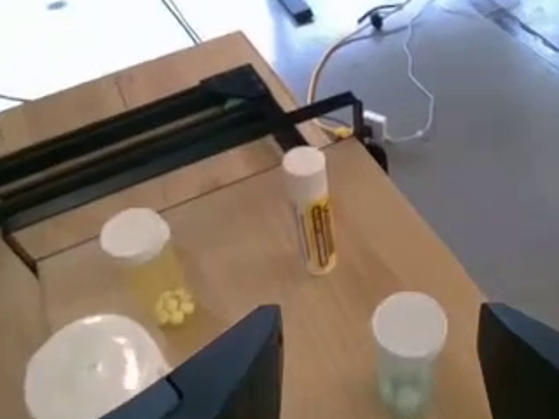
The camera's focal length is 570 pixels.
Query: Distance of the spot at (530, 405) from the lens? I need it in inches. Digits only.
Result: 3.1
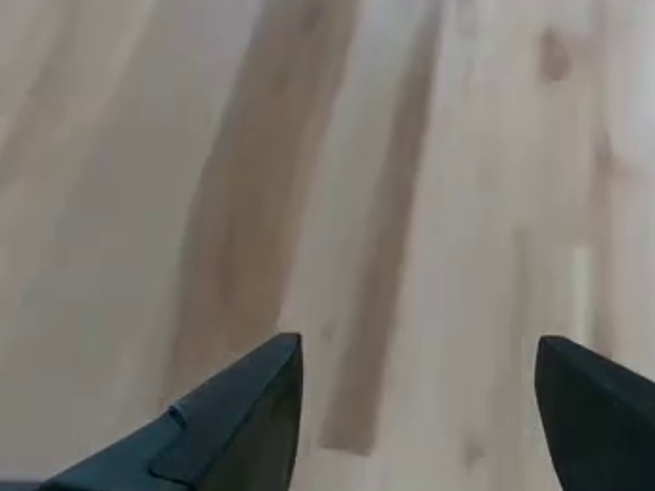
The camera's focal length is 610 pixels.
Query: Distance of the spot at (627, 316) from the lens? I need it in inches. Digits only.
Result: 10.3
